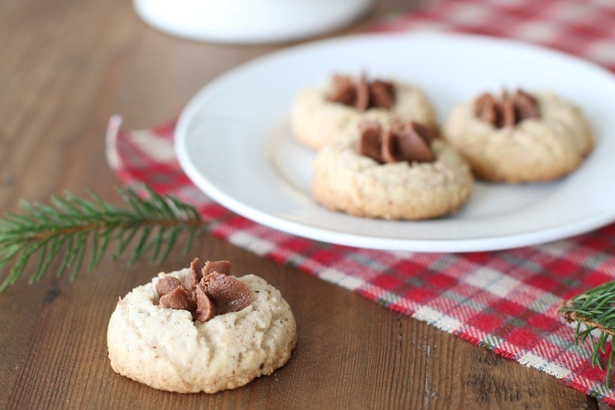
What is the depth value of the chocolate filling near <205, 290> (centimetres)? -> The chocolate filling near <205, 290> sits about 30.5 centimetres away.
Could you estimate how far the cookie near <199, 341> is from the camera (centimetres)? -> Somewhere near 29.6 centimetres.
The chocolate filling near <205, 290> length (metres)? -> Probably 0.024 metres.
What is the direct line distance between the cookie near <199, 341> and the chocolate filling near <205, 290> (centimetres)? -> Best guess: 1.5 centimetres.
